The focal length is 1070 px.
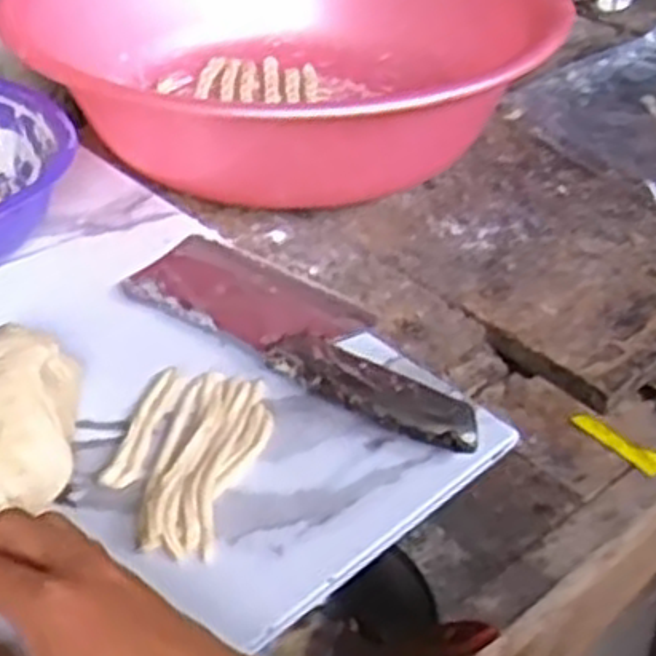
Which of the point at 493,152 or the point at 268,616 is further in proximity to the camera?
the point at 493,152

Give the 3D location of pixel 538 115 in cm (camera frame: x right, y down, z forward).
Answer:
(17.5, -17.6, 87.5)

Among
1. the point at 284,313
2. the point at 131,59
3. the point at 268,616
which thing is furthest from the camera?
the point at 131,59

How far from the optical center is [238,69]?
3.025 ft

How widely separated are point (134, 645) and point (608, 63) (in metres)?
0.720

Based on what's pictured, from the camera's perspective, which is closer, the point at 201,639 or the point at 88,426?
the point at 201,639

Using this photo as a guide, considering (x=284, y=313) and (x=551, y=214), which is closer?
(x=284, y=313)

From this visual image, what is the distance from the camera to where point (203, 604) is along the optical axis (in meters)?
0.485

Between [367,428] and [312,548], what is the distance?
0.265 feet

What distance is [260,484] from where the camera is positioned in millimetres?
540

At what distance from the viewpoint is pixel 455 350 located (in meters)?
0.654

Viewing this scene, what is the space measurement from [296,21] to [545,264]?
1.267 ft

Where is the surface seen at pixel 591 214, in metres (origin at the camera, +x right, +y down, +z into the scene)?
(0.193, -0.083, 0.779)

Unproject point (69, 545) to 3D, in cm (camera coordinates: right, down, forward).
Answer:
(-10.5, 8.8, 44.7)

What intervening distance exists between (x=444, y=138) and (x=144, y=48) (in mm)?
291

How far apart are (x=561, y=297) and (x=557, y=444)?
0.407 m

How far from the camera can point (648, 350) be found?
65.3 cm

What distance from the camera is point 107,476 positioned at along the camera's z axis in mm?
535

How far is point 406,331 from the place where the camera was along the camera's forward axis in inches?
26.03

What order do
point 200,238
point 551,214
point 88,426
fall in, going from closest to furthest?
point 88,426 < point 200,238 < point 551,214

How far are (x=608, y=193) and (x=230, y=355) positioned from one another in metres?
0.351

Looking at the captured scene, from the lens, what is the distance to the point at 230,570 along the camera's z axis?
500mm

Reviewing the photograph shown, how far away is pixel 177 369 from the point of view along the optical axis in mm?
603
